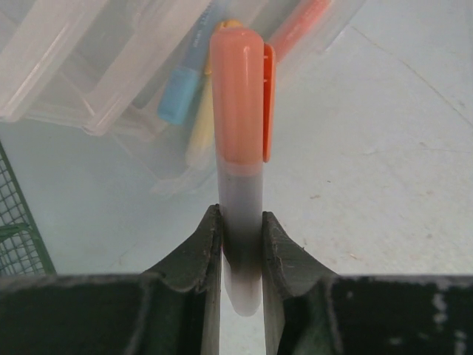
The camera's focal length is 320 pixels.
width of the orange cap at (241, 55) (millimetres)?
20 millimetres
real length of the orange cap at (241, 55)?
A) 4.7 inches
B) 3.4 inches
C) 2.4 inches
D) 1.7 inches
D) 1.7 inches
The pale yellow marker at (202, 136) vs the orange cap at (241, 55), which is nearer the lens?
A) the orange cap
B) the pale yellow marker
A) the orange cap
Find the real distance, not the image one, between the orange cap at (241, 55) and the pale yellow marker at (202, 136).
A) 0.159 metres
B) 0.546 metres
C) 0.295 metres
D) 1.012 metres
A) 0.159 metres
